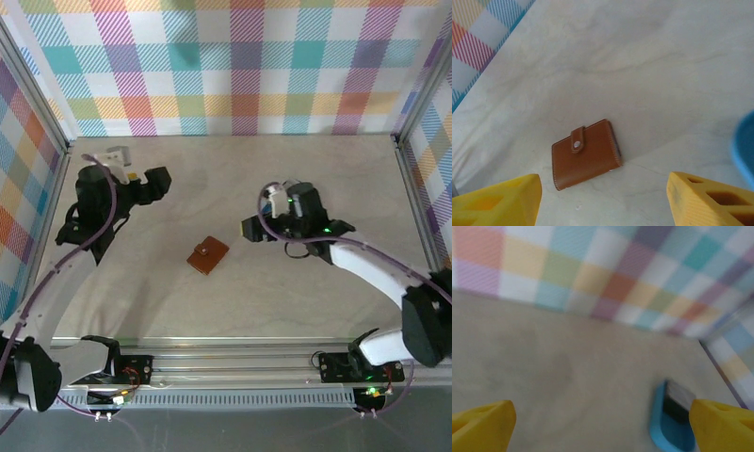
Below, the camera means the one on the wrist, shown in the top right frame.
What's the extra depth of pixel 475,42 beyond pixel 460,158? Tell me briefly. -> The camera's distance to pixel 475,42 is greater than its distance to pixel 460,158 by 13.9cm.
Distance from camera to pixel 499,76 minus distance to the worktop at 650,70: what is it? Tell me briefly. -> The distance from the camera to pixel 499,76 exceeds that to the worktop at 650,70 by 21.1cm.
Please tell me the depth of the card holder at 585,154 as seen from the camera. Tell me briefly. -> From where the picture was taken, the card holder at 585,154 is about 26.5cm away.
What distance is pixel 751,72 from the camera at? Tell me briefly. -> Seen from the camera, pixel 751,72 lies at a depth of 22.6cm.
